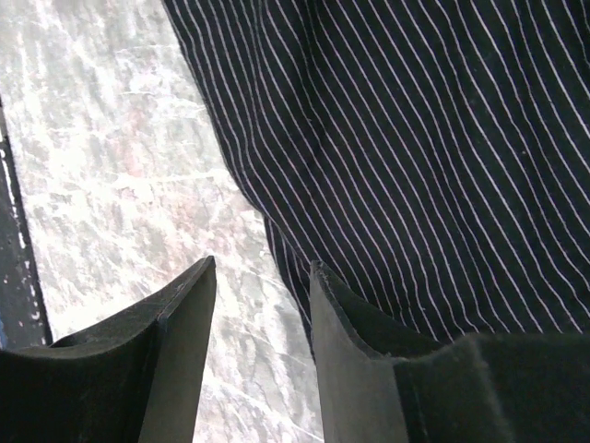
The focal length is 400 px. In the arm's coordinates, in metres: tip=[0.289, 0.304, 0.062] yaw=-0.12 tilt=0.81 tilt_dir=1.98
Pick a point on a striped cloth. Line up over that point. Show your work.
Striped cloth: at (435, 125)
Spot straight below the gripper: (304, 245)
Gap right in the picture ≈ 0.053 m
Gap up in the picture ≈ 0.054 m
Picture right, in the arm's axes = (cos(yaw), sin(yaw)) = (cos(-0.12), sin(-0.12)) = (0.993, -0.120)
Picture up, in the arm's axes = (-sin(yaw), cos(yaw)) = (0.120, 0.993)
Move = gap right · picture right + gap up · picture up = 0.053 · (0.993, -0.120) + 0.054 · (0.120, 0.993) = (0.059, 0.047) m
Goal = tip + move = (0.289, 0.304) + (0.059, 0.047) = (0.348, 0.351) m
Distance to move = √(0.059² + 0.047²) = 0.075 m
Lined up before the move (within 0.02 m)? 0.075 ≥ 0.02, so no
